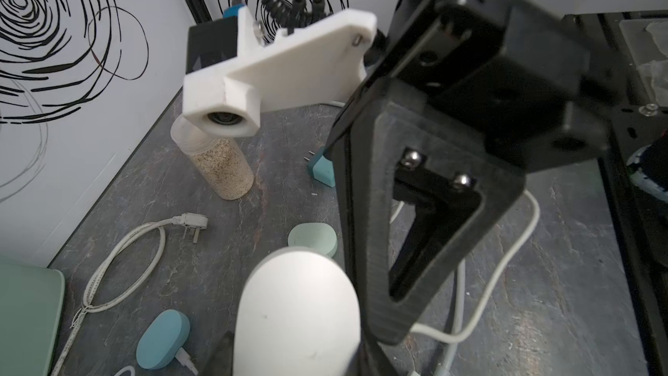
Does the jar come after or before the image centre in a right-to-left scan? Answer: after
Does the blue case at x=163, y=340 lie within pixel columns width / 2 to width? Answer: no
